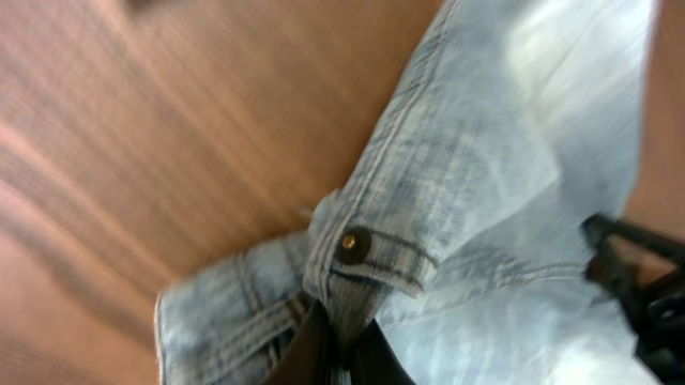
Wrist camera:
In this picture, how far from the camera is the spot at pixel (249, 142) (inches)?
7.0 inches or so.
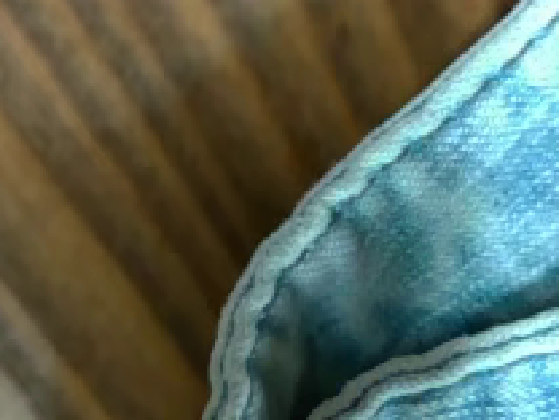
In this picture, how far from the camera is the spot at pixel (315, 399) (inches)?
4.1 inches or so.
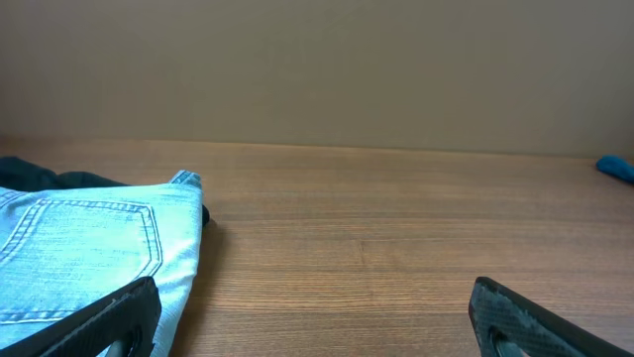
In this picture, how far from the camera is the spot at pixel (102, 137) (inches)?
23.0 inches or so.
